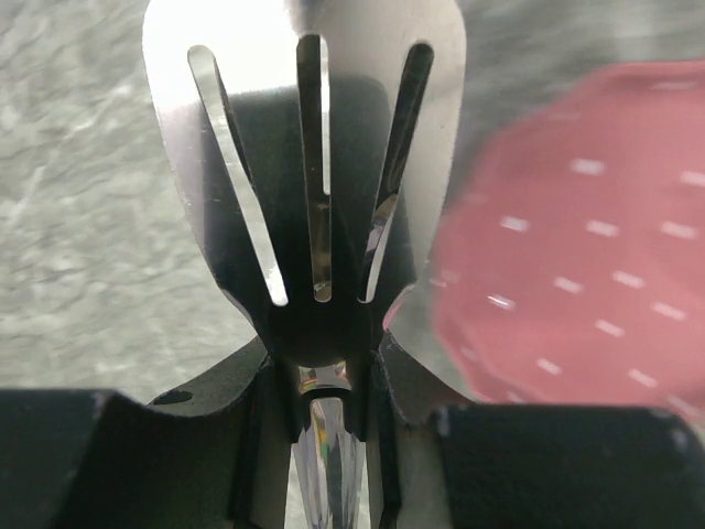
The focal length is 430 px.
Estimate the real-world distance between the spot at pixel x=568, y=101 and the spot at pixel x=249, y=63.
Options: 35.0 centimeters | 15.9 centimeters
15.9 centimeters
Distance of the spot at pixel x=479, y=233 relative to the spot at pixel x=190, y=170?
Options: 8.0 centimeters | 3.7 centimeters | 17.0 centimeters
17.0 centimeters
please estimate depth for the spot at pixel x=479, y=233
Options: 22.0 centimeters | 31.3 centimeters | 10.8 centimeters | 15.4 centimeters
22.0 centimeters
